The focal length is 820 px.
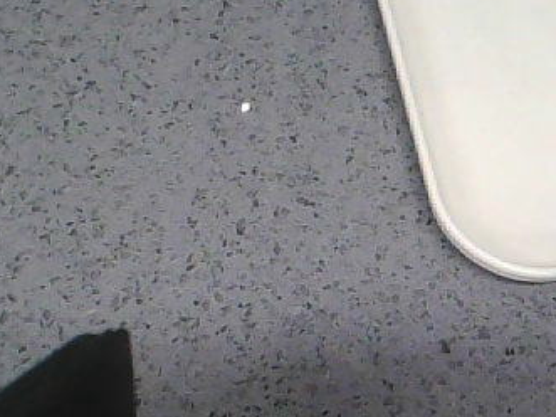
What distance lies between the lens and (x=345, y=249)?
266 millimetres

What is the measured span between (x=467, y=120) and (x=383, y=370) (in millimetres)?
96

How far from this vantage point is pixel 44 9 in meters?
0.31

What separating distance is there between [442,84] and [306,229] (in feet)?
0.25

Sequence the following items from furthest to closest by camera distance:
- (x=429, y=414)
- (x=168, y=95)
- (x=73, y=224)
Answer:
(x=168, y=95), (x=73, y=224), (x=429, y=414)

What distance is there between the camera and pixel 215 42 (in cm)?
30.2

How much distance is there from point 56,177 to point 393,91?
11.8 centimetres

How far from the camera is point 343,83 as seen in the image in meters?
0.29

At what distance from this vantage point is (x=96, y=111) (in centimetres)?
28.8

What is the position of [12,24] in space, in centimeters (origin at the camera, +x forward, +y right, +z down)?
(30.4, -9.3, -6.5)

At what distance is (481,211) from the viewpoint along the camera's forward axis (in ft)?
0.89

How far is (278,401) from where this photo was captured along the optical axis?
0.802ft

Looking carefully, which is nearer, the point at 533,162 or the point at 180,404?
the point at 180,404

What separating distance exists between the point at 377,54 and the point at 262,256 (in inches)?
3.55

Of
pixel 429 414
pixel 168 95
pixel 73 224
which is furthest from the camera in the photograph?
pixel 168 95

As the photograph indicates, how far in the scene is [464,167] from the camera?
0.28 meters

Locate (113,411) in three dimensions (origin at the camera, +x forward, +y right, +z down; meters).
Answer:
(0.107, -0.020, 0.025)

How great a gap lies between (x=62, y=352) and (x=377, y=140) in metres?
0.19

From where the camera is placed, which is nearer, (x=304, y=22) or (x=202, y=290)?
(x=202, y=290)

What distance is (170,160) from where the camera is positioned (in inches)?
11.03

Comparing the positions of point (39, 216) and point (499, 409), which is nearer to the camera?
point (499, 409)

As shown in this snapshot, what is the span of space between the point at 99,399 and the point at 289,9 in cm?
23.0

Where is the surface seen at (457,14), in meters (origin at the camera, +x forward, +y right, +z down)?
(0.308, 0.068, -0.074)
